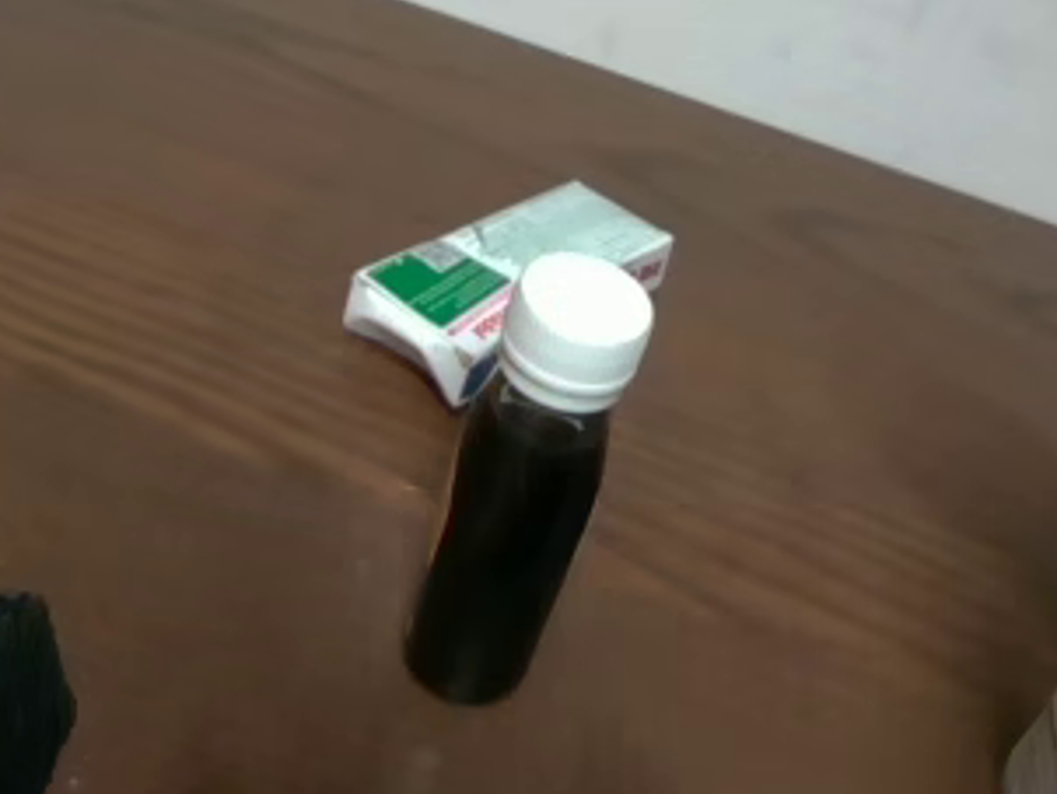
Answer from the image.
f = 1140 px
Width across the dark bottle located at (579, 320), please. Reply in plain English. The real-world width of the dark bottle located at (579, 320) is close to 3.1 cm.
